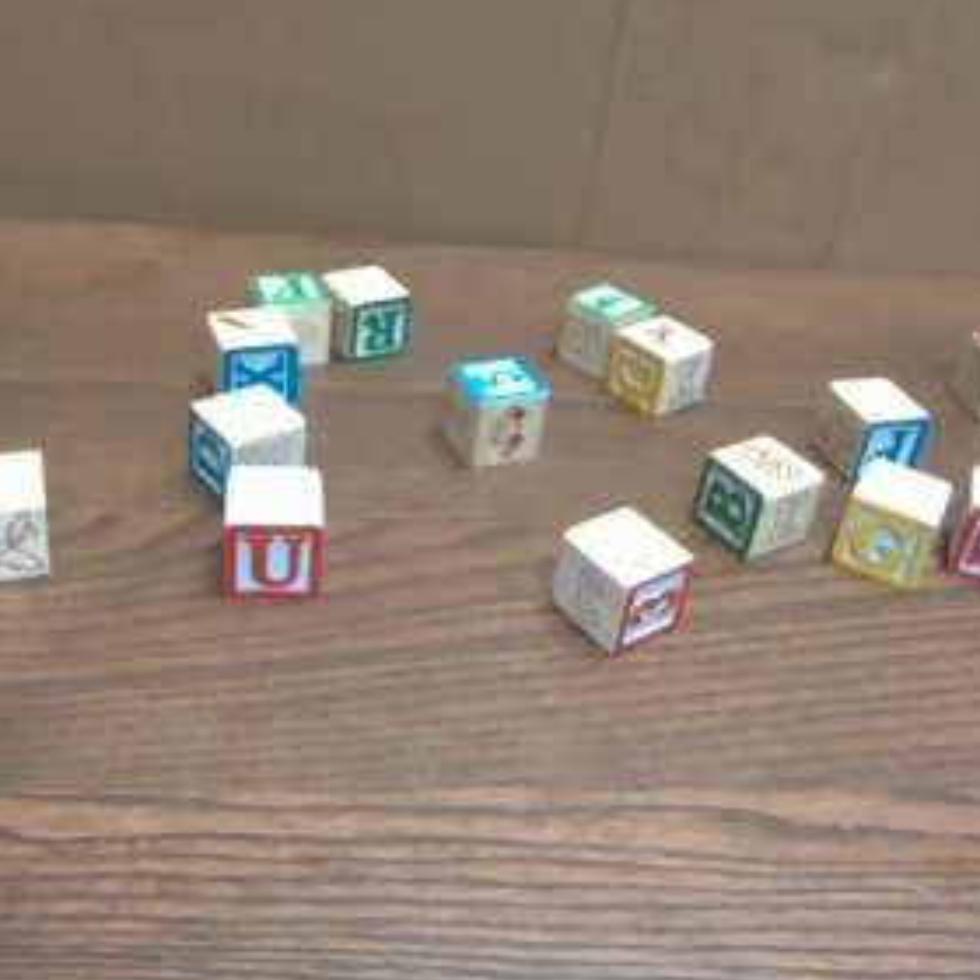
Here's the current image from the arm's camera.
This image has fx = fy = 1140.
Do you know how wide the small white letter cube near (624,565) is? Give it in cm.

approximately 4.6 centimeters

